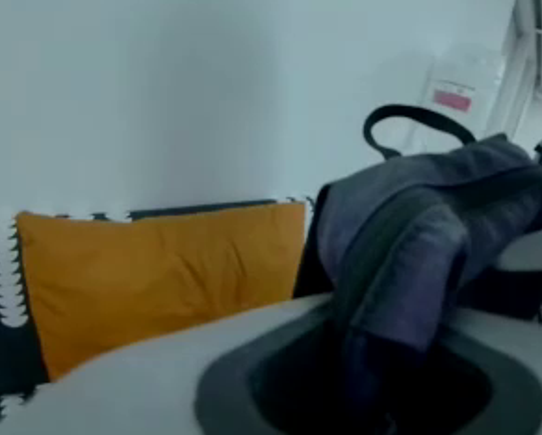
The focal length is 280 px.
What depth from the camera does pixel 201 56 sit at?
50.5 centimetres

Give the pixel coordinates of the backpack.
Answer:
(437, 214)

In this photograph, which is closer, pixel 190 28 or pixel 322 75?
pixel 190 28

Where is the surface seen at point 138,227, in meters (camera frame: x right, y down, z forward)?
(-0.225, 0.022, 0.484)

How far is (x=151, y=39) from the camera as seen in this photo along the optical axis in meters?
0.437

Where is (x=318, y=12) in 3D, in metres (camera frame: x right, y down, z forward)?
(0.095, -0.507, 0.572)

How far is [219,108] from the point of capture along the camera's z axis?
59.2 cm

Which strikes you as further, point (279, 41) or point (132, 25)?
point (279, 41)

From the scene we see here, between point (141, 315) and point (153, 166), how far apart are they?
281mm

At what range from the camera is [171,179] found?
0.611 meters

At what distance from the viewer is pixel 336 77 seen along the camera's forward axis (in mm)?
704

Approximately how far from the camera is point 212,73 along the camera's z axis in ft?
1.765

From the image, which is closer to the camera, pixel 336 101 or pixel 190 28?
pixel 190 28

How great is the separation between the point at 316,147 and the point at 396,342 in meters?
0.763

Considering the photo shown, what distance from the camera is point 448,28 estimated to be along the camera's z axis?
851 mm

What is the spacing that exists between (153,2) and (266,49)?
0.868ft

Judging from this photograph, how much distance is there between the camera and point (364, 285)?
0.090 m

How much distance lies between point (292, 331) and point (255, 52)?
618 mm
